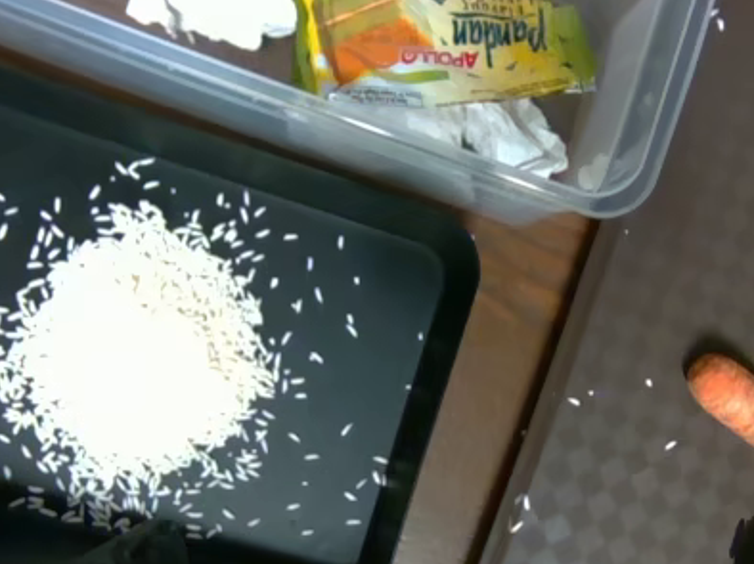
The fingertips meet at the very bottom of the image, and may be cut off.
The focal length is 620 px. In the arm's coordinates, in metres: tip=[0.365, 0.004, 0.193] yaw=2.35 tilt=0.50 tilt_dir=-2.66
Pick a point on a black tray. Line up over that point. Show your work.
Black tray: pixel (37, 140)
Going straight down, the gripper lands at: (386, 410)
Offset right in the picture ≈ -0.154 m
Offset up in the picture ≈ 0.120 m
Picture right, in the arm's axes = (cos(yaw), sin(yaw)) = (cos(2.35), sin(2.35)) = (-0.703, 0.711)
Picture up, in the arm's axes = (-sin(yaw), cos(yaw)) = (-0.711, -0.703)
Move = offset right * picture right + offset up * picture up = -0.154 * (-0.703, 0.711) + 0.120 * (-0.711, -0.703) = (0.023, -0.194) m
Target = tip + move = (0.365, 0.004) + (0.023, -0.194) = (0.388, -0.190) m
Distance to move = sqrt(0.023^2 + (-0.194)^2) = 0.195 m
Lined up before moving (within 0.02 m)? 0.195 >= 0.02, so no
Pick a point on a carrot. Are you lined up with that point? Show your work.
Carrot: pixel (733, 396)
Going straight down, the gripper lands at: (386, 410)
Offset right in the picture ≈ 0.160 m
Offset up in the picture ≈ 0.008 m
Picture right, in the arm's axes = (cos(yaw), sin(yaw)) = (cos(2.35), sin(2.35)) = (-0.703, 0.711)
Picture up, in the arm's axes = (-sin(yaw), cos(yaw)) = (-0.711, -0.703)
Move = offset right * picture right + offset up * picture up = 0.160 * (-0.703, 0.711) + 0.008 * (-0.711, -0.703) = (-0.118, 0.108) m
Target = tip + move = (0.365, 0.004) + (-0.118, 0.108) = (0.247, 0.112) m
Distance to move = sqrt((-0.118)^2 + 0.108^2) = 0.160 m
Lined up (within 0.02 m)? 0.160 >= 0.02, so no
